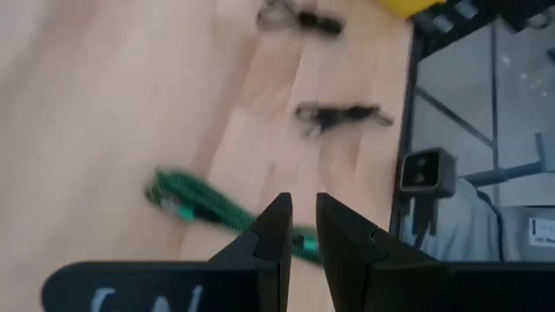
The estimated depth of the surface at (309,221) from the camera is 10.1 in.
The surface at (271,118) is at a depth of 10.3 in.
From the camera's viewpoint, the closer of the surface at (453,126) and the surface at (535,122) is the surface at (453,126).
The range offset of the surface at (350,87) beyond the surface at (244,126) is 3.0 in.
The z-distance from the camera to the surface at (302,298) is 9.3 in.
